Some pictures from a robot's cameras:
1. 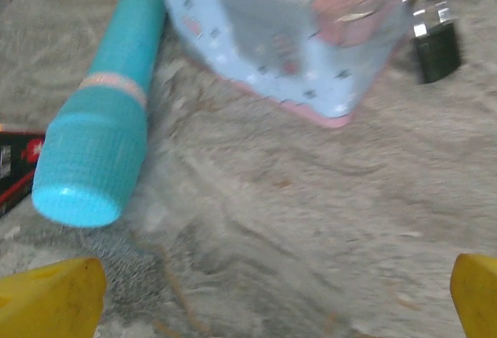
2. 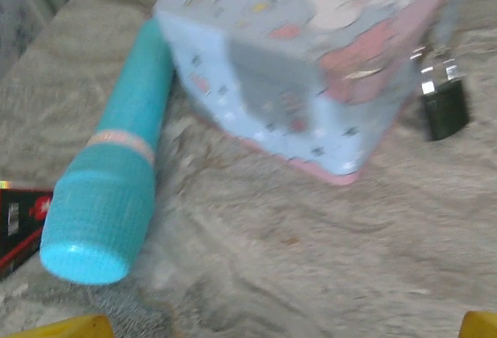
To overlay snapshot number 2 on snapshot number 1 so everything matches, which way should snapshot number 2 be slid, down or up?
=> up
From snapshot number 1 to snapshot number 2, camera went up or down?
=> up
